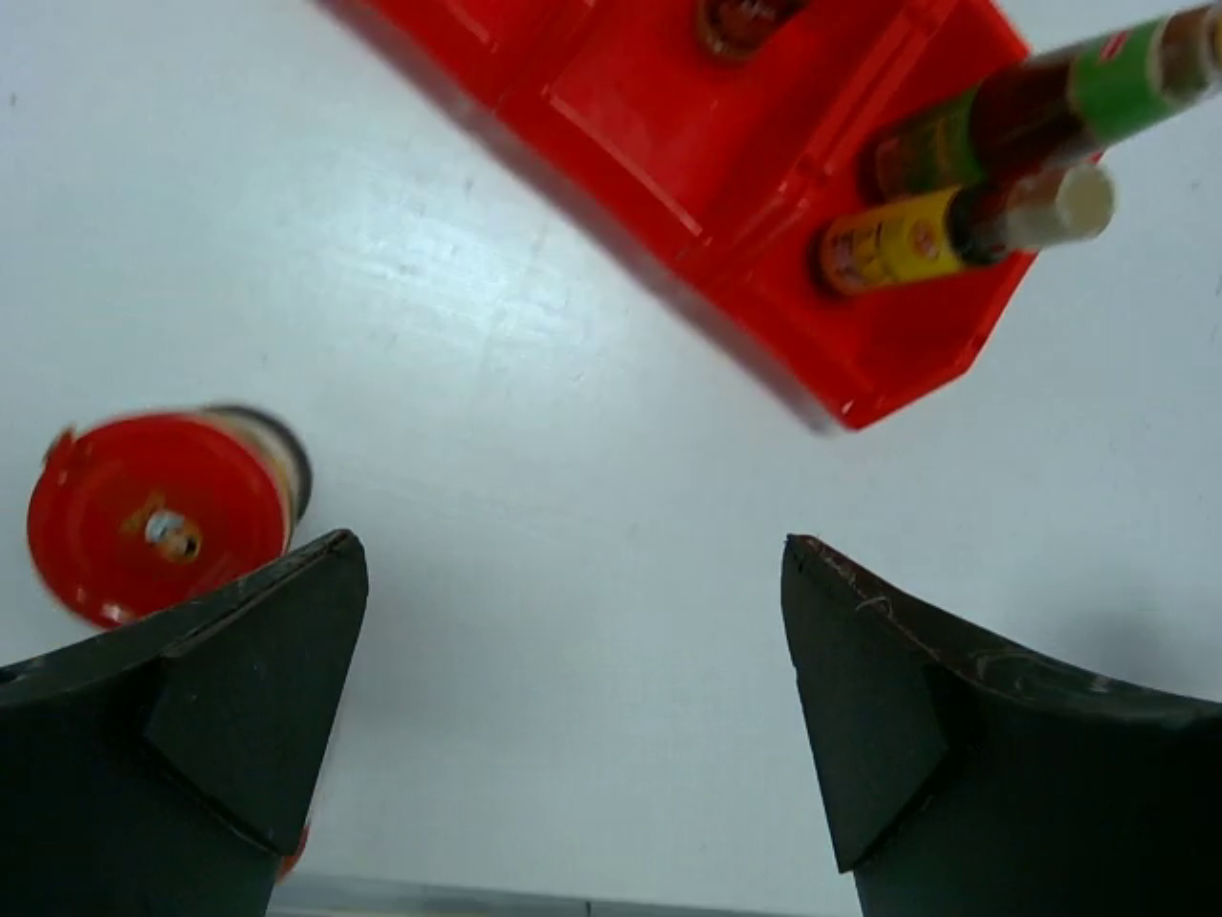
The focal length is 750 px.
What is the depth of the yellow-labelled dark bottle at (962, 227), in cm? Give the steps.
Physical span ≈ 3.4 cm
Edges: (955, 190), (971, 269)
Apparent span = √((971 - 955)² + (269 - 190)²) = 81 px
Depth = focal length · physical span / apparent span = 750 · 3.4 / 81 = 31.5 cm
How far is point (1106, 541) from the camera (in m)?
0.499
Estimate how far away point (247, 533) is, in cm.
21.7
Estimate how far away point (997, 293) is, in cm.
36.0
